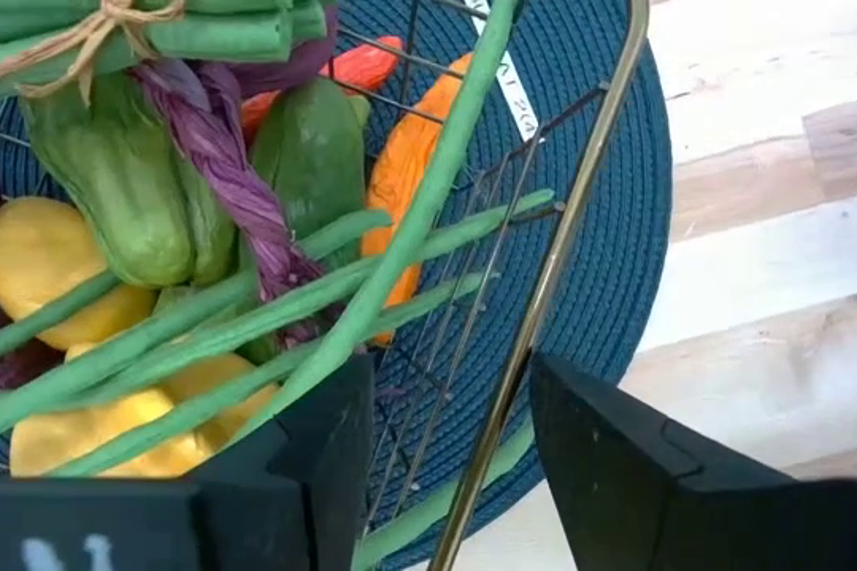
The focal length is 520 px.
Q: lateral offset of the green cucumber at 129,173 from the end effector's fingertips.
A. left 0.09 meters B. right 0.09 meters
A
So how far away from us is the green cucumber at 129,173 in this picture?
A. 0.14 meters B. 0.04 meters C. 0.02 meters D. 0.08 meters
A
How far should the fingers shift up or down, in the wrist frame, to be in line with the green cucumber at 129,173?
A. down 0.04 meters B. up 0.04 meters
B
